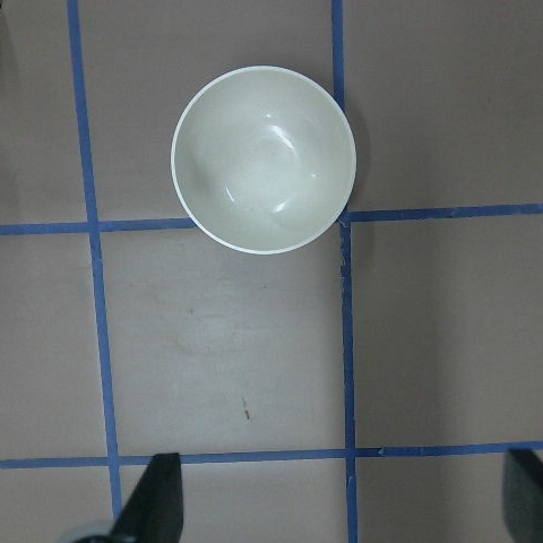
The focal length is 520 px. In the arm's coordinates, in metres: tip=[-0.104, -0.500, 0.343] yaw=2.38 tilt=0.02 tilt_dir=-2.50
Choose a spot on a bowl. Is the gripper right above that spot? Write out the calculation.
Bowl: pixel (264, 147)
Going straight down, the gripper lands at: (312, 299)
Offset right in the image ≈ -0.042 m
Offset up in the image ≈ 0.146 m
Image right, in the arm's axes = (cos(yaw), sin(yaw)) = (cos(2.38), sin(2.38)) = (-0.724, 0.690)
Image up, in the arm's axes = (-sin(yaw), cos(yaw)) = (-0.690, -0.724)
Move = offset right × image right + offset up × image up = -0.042 × (-0.724, 0.690) + 0.146 × (-0.690, -0.724) = (-0.070, -0.135) m
New position = tip + move = (-0.104, -0.500) + (-0.070, -0.135) = (-0.174, -0.635) m
Length of the move = √((-0.070)² + (-0.135)²) = 0.152 m
Lined up (within 0.02 m)? 0.152 ≥ 0.02, so no
